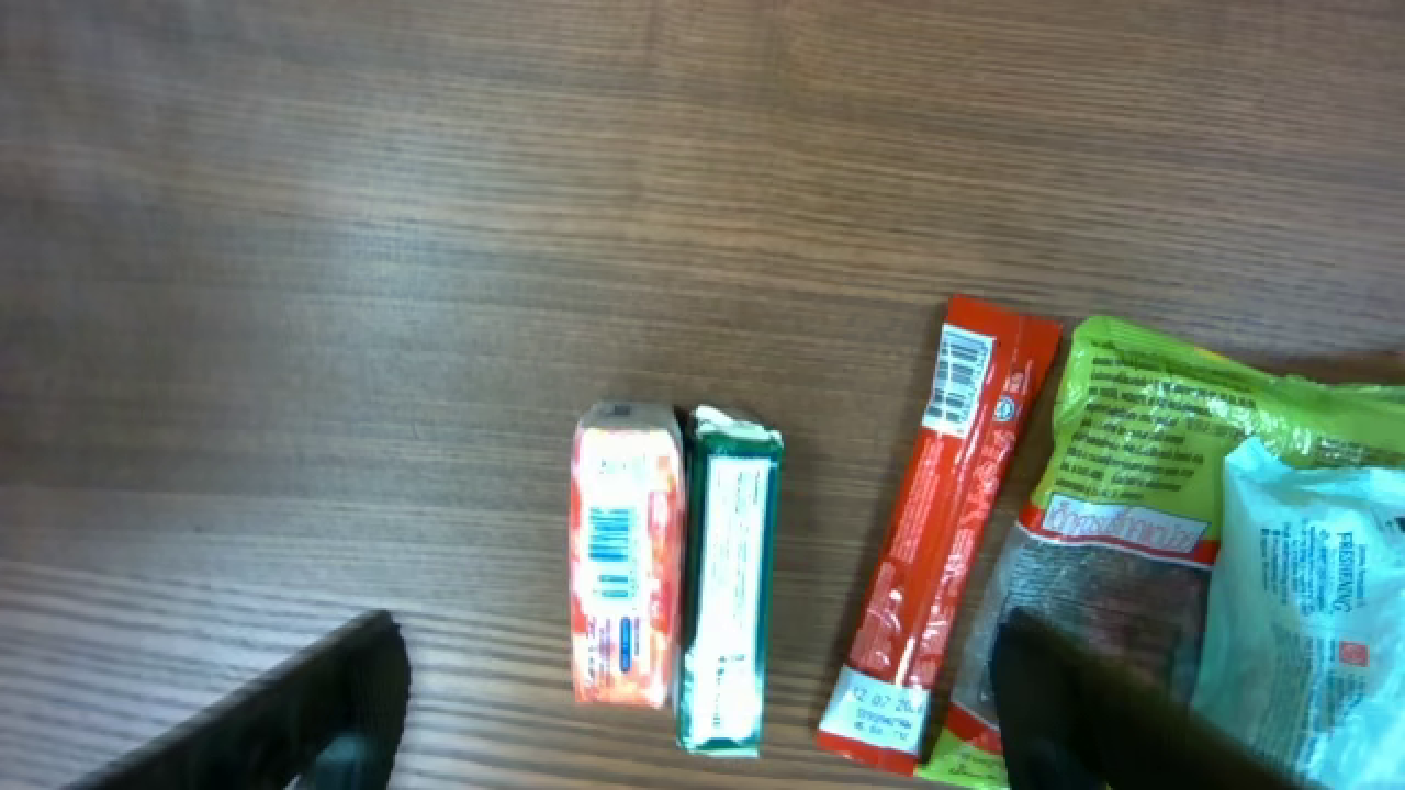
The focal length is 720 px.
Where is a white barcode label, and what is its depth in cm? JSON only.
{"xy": [962, 354], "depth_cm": 22.0}
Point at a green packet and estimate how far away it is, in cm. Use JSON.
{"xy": [734, 453], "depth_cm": 19.5}
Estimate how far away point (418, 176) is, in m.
0.219
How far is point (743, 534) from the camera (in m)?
0.198
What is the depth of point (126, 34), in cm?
21.2
